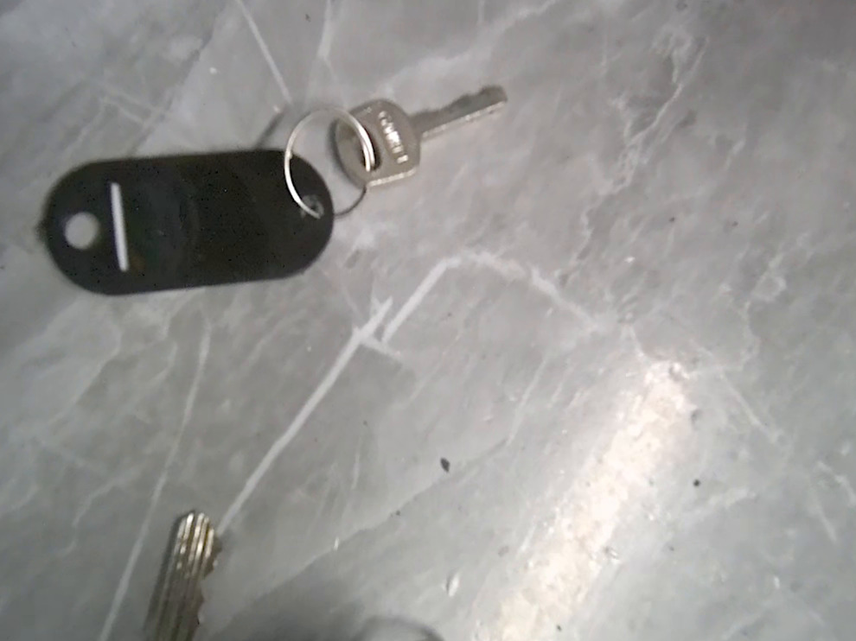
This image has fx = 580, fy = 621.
<question>Someone behind the camera has a finger on the small metal key seen at (396, 130). Should I tell them to slide it right or left to reach the black tag seen at (194, 219)?</question>
<answer>left</answer>
<question>In this photo, which way should my eyes move to go from the small metal key seen at (396, 130) to the black tag seen at (194, 219), right or left?</question>
<answer>left</answer>
